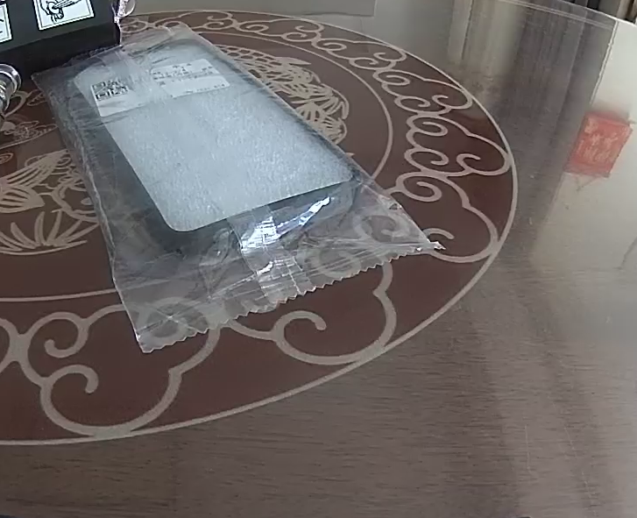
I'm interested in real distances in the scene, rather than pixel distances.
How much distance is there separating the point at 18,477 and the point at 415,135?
204 millimetres

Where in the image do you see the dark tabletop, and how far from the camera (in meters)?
[555, 309], 0.166 meters

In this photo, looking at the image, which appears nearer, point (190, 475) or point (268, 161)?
point (190, 475)

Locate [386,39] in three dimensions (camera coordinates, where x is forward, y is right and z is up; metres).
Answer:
(0.331, 0.046, 0.144)

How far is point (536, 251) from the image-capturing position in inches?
7.34

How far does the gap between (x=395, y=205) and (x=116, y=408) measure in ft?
0.370

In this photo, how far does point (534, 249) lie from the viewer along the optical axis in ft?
0.614

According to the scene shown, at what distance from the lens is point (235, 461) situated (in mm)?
119

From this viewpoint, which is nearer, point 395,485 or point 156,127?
point 395,485

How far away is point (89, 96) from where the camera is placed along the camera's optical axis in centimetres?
22.9

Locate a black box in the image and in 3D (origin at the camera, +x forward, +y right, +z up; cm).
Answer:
(30, 24), at (24.9, -15.1, 13.8)

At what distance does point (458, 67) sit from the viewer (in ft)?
1.010

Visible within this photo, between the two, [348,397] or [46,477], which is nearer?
[46,477]

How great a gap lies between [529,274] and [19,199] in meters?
0.190

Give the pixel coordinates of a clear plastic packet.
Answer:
(222, 187)

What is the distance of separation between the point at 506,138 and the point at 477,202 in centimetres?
6.4

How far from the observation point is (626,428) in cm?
13.5

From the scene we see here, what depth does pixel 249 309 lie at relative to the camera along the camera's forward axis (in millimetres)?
153

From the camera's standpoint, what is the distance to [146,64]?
0.831ft

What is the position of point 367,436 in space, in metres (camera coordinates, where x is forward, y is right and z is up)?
(0.127, 0.013, -0.043)
